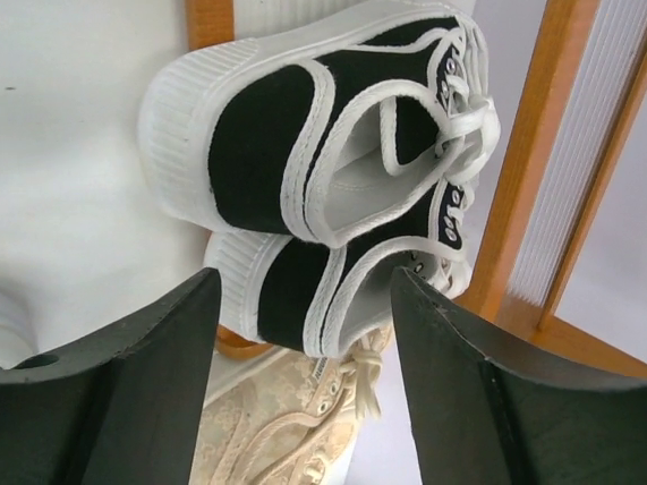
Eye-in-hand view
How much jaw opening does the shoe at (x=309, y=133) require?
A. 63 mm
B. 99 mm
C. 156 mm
B
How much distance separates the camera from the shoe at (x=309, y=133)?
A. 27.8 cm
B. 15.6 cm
B
